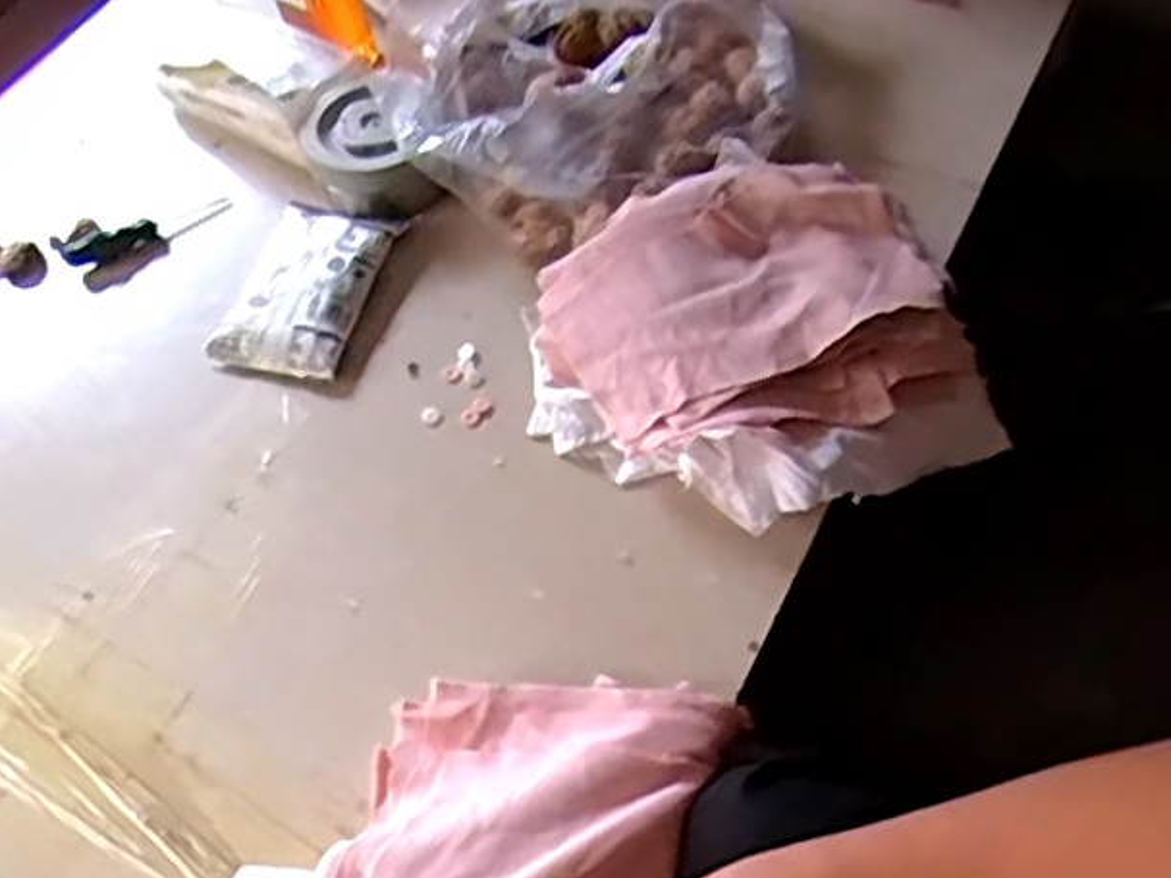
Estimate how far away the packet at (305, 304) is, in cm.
76.2
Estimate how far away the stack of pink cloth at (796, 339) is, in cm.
68.7
